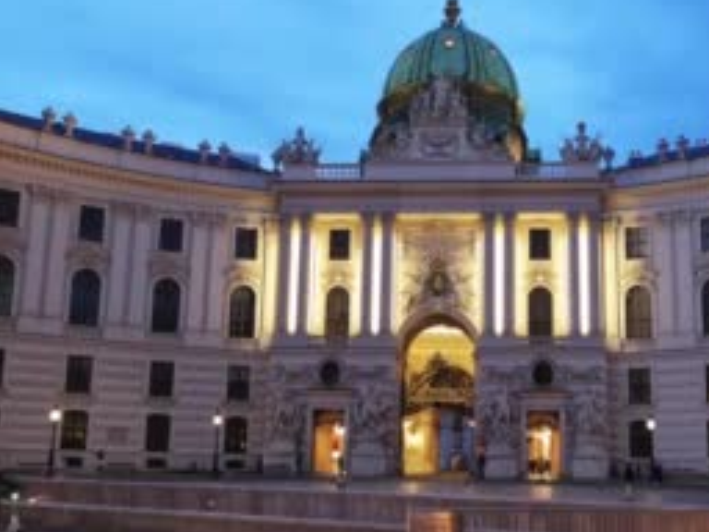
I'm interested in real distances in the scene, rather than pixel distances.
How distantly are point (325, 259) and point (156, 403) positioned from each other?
1336cm

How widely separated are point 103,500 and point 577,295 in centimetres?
2958

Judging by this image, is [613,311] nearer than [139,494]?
No

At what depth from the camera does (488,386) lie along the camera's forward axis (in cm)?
4737

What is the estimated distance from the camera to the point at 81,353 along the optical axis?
49.2m

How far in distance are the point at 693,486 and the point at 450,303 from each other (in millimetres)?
17734

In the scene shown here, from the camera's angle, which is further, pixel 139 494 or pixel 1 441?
pixel 1 441

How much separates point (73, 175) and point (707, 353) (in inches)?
1511

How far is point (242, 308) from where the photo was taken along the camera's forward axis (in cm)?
5312

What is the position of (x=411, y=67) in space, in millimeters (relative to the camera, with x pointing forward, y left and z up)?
(64010, -4505, 14945)

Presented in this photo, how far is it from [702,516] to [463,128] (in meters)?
37.8

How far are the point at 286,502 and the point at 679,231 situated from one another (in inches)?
1276

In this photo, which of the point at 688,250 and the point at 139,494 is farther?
the point at 688,250

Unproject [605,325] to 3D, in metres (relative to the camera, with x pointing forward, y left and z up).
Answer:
(48.36, -15.11, -3.58)

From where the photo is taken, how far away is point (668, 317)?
47.6 meters

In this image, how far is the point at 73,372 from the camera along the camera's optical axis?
48.9 metres

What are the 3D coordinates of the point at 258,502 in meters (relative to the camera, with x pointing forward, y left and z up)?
(27.41, 3.11, -7.87)

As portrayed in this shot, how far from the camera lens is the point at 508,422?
4655 cm

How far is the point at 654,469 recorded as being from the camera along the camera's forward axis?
1599 inches

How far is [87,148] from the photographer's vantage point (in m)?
51.6

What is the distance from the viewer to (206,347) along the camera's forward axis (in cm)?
5121
